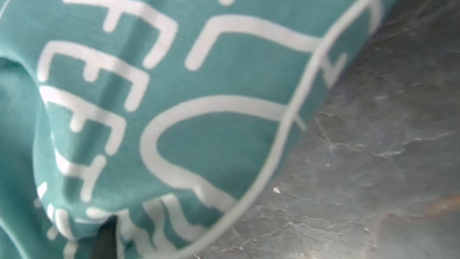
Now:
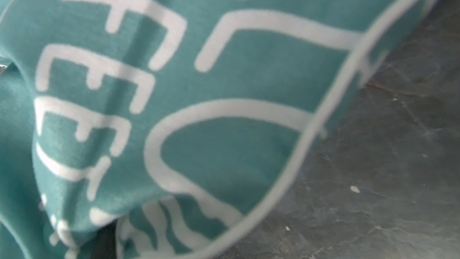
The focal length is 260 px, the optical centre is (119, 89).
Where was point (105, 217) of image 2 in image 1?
moved
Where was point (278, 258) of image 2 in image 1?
[214, 247]
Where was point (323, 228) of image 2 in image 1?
[251, 223]
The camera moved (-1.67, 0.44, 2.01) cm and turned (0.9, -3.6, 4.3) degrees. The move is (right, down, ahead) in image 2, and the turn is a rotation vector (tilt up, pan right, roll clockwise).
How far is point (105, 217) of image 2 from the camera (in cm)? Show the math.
Match in image 1: it moved, so can't triangulate
Depth ~ 8.3 cm
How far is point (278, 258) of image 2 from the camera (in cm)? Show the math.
Match in image 1: (214, 247)
Lens distortion: small, but non-square pixels can throw off triangulation
Depth ~ 21.2 cm
